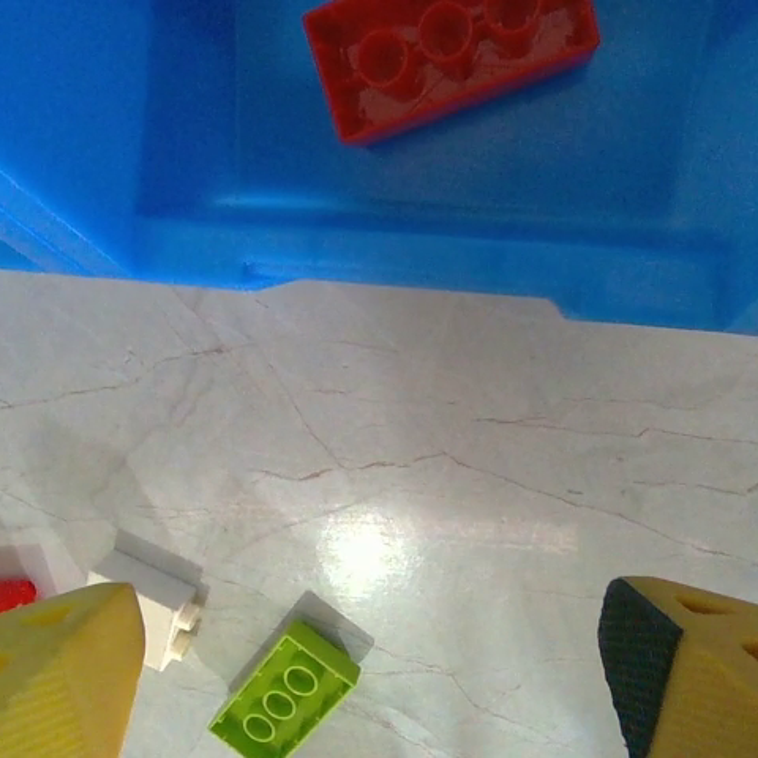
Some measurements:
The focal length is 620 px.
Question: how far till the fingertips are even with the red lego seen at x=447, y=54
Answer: around 10.5 cm

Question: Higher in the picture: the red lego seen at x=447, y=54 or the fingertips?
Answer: the red lego seen at x=447, y=54

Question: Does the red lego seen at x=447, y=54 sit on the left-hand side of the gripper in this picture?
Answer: nope

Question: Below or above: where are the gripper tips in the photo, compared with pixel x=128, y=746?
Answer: above

